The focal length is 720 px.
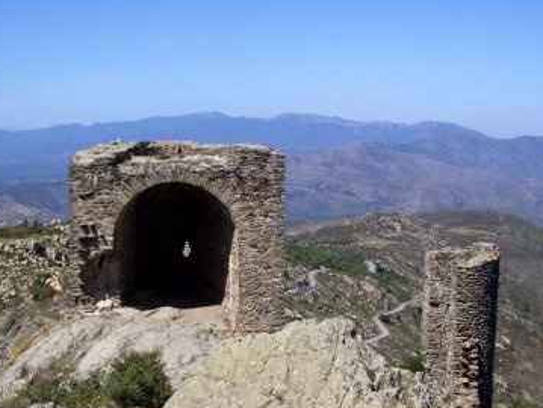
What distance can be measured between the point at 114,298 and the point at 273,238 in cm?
392

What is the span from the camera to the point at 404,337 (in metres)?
50.4

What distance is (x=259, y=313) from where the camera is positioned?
633 inches

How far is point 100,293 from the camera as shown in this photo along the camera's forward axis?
16339 mm

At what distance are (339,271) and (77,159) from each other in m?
52.9

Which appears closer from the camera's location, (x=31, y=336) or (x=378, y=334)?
(x=31, y=336)

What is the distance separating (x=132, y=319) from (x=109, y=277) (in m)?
1.24

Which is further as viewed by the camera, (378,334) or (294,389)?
(378,334)

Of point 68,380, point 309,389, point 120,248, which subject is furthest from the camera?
point 120,248

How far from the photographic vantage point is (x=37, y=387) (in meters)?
13.4

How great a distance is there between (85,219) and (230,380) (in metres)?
6.21

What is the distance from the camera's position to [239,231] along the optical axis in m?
15.9

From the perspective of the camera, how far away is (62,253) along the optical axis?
33.1 metres

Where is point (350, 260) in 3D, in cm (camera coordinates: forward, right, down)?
(7531, 819, 595)

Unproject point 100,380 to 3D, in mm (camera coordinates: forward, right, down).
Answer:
(12628, -3035, 3127)

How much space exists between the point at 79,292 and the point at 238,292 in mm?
3545

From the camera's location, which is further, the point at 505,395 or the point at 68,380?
the point at 505,395

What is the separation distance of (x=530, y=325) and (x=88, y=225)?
5804 cm

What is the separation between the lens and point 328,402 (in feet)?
32.8

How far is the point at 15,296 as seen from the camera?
28542mm

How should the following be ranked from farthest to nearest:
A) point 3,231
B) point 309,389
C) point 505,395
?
point 505,395
point 3,231
point 309,389

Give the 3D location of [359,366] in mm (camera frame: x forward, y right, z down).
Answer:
(10620, 1302, 2415)

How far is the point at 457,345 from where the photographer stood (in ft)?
54.6
